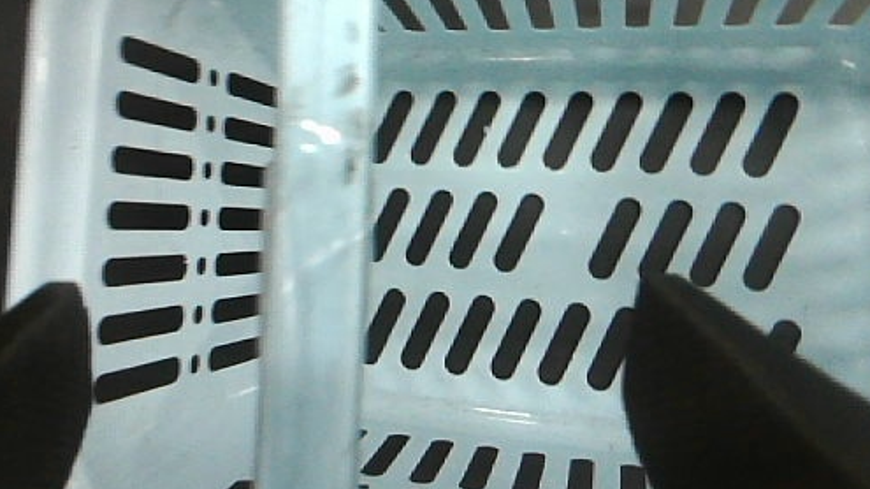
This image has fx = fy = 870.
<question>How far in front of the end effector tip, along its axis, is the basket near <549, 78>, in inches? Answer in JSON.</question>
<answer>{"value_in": 9.0}</answer>
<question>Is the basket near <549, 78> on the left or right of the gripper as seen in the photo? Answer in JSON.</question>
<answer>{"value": "right"}</answer>
